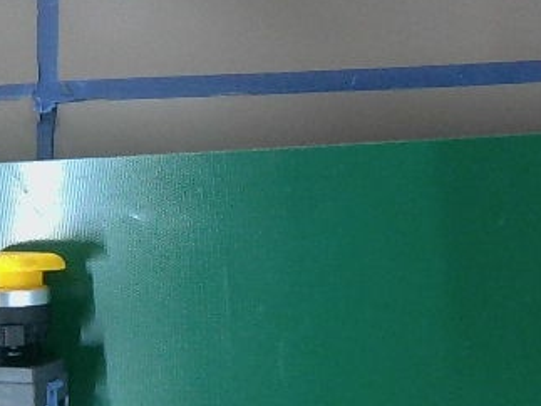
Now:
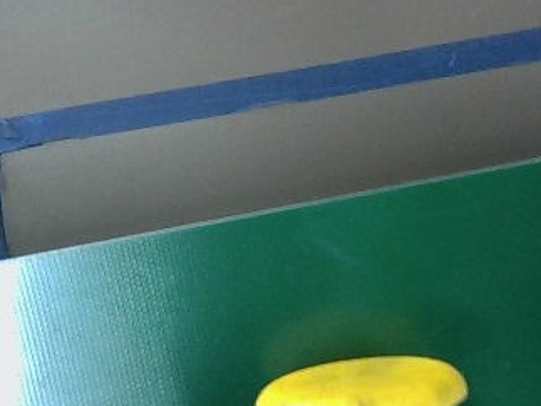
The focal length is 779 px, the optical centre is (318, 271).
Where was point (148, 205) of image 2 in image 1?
[144, 148]
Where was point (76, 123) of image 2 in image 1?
[107, 89]
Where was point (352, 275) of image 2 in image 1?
[233, 197]
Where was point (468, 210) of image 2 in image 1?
[303, 169]
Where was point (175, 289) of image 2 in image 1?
[134, 190]
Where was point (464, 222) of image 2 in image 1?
[300, 175]
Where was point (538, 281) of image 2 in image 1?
[336, 214]
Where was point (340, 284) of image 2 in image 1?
[225, 200]
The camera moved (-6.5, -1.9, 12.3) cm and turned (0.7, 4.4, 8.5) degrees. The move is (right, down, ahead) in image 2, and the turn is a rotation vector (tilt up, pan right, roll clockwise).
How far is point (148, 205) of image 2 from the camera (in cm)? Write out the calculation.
In image 1: (144, 148)
Lens distortion: small
Corrected for the turn = (144, 148) rotated by (-0.7, -4.4, -8.5) degrees = (64, 187)
Shift in x = 64 − 148 = -84 px
Pixels from centre = 64 − 318 = -254 px
Depth = (focal length × move right − pixels from centre × move ahead) ÷ shift = (779 × (-6.5) − (-254) × 12.3) ÷ (-84) = (-5063.5 − (-3124.2)) ÷ (-84) = -1939.3 ÷ (-84) = 23.1 cm
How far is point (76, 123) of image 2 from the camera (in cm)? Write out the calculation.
In image 1: (107, 89)
Lens distortion: small
Corrected for the turn = (107, 89) rotated by (-0.7, -4.4, -8.5) degrees = (17, 133)
Shift in x = 17 − 76 = -59 px
Pixels from centre = 17 − 318 = -301 px
Depth = (focal length × move right − pixels from centre × move ahead) ÷ shift = (779 × (-6.5) − (-301) × 12.3) ÷ (-59) = (-5063.5 − (-3702.3)) ÷ (-59) = -1361.2 ÷ (-59) = 23.1 cm
